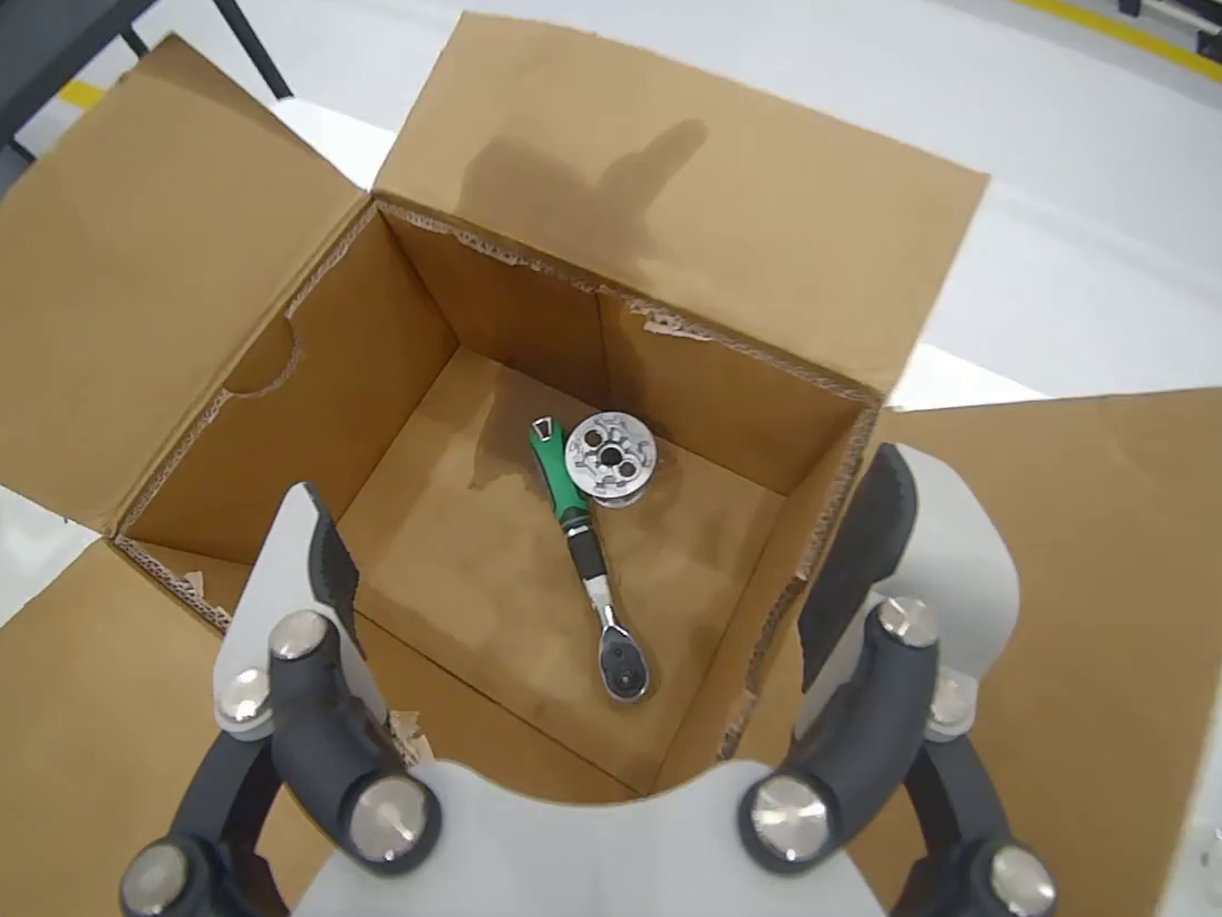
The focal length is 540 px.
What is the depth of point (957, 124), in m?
1.298
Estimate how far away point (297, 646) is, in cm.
7.7
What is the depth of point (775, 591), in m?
0.249
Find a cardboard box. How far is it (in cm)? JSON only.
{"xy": [183, 322], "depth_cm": 26.3}
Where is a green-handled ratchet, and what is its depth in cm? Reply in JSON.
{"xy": [619, 658], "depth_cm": 33.5}
